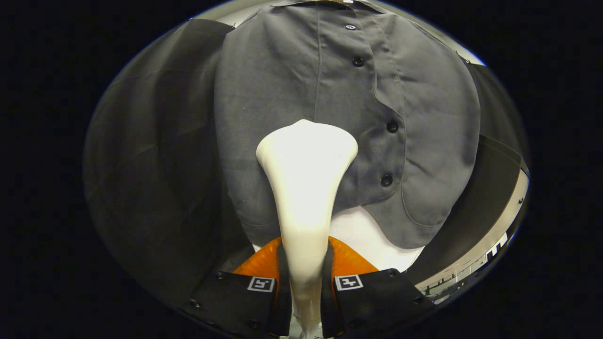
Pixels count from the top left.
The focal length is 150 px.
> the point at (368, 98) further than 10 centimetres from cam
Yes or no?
yes
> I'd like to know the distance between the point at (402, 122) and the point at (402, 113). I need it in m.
approx. 0.015 metres
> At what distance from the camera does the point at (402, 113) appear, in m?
approx. 0.160 metres
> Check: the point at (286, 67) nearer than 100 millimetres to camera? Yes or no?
no
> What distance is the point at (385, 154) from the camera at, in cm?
approx. 17.8 centimetres
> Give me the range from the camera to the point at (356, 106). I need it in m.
approx. 0.170 metres
